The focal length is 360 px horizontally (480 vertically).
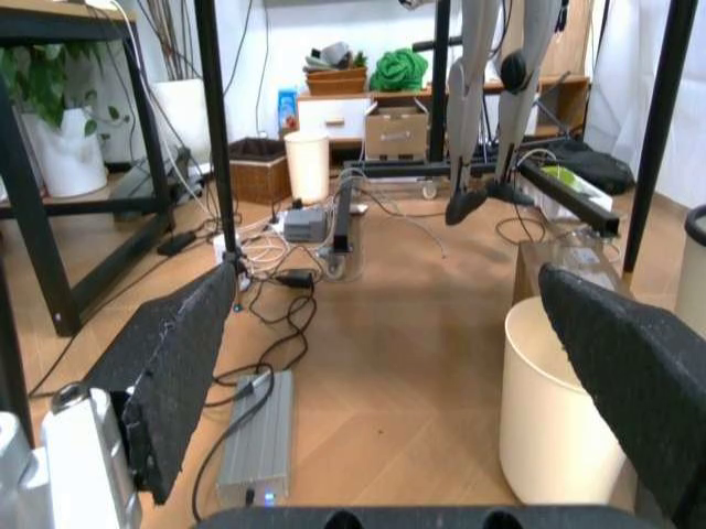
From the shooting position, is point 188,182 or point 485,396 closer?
point 485,396

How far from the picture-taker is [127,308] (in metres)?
1.252

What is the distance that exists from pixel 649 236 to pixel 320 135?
1.508m

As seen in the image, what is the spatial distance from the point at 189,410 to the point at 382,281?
123.0cm

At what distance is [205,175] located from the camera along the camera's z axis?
92.13 inches

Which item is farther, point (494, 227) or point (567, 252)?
point (494, 227)

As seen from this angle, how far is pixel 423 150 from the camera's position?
2086 millimetres

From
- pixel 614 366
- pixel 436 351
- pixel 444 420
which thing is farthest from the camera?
pixel 436 351

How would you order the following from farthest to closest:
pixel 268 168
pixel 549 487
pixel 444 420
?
pixel 268 168 → pixel 444 420 → pixel 549 487

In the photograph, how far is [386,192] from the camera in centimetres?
205.0

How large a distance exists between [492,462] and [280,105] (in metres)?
2.123

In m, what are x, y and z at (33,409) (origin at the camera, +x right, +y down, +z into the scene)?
(-0.815, 0.272, 0.908)

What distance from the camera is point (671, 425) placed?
77 millimetres

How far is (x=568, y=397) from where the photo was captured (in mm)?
527

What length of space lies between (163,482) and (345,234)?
46.43 inches

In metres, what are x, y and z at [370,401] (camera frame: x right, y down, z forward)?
(0.046, 0.247, 0.882)

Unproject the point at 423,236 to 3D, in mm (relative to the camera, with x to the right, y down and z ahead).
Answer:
(318, -104, 1591)

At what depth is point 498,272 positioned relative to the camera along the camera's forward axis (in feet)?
4.351

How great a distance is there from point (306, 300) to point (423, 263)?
18.65 inches

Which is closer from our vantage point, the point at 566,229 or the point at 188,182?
the point at 566,229

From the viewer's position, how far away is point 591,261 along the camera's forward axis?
0.907m

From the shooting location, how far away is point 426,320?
1126 millimetres

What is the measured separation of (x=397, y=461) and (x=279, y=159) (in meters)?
1.499
